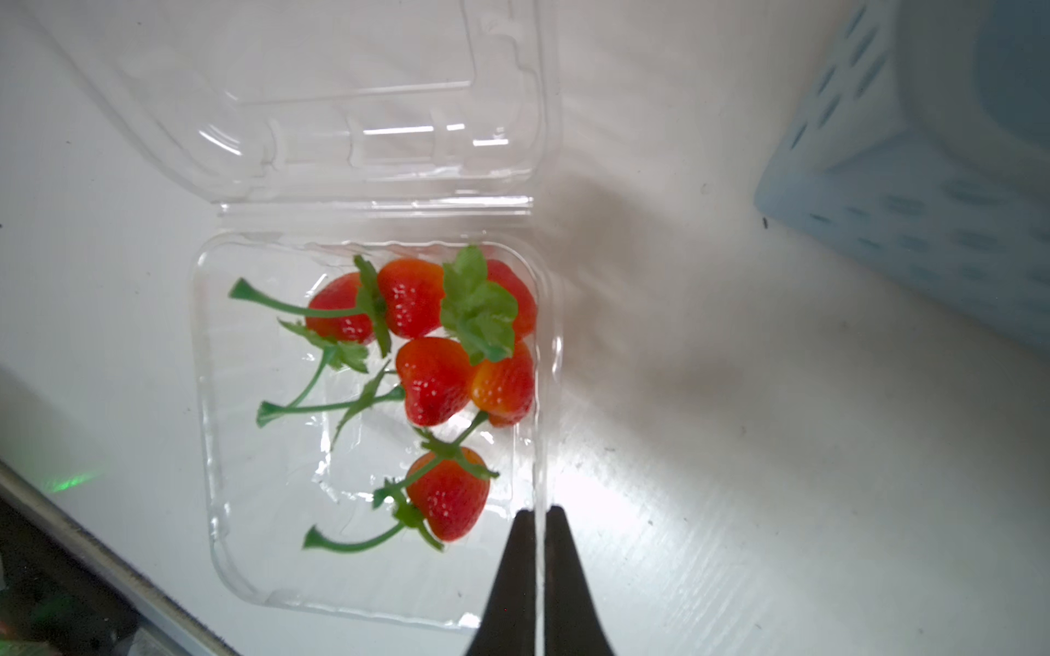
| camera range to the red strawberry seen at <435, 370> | 11.8 cm |
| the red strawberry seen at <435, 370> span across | 2.3 cm |
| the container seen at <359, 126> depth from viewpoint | 14.7 cm |
